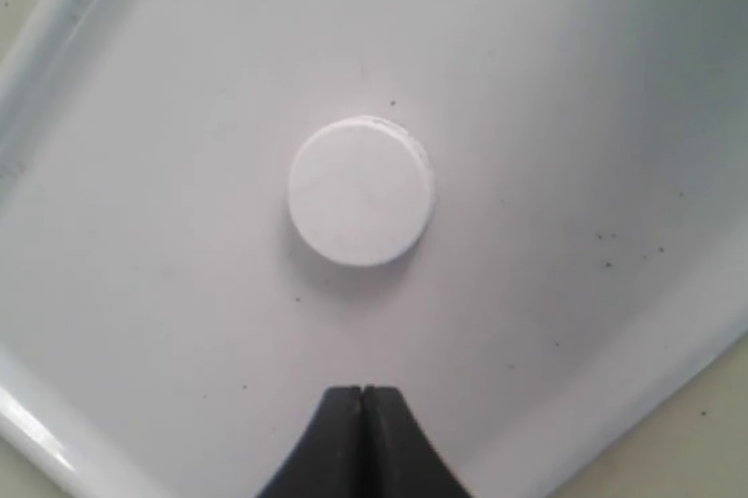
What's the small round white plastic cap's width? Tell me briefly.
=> I'd estimate 3.8 cm.
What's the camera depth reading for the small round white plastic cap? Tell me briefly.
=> It's 16.7 cm away.
